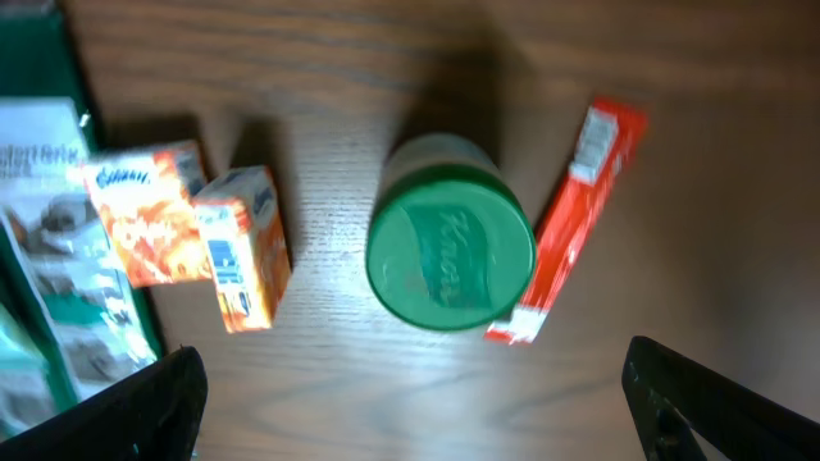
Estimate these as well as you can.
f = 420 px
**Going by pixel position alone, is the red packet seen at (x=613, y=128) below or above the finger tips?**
The red packet seen at (x=613, y=128) appears above the finger tips in the picture.

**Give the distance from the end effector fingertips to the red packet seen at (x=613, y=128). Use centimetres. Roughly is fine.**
The gap between the jaw tips and the red packet seen at (x=613, y=128) is about 18 cm.

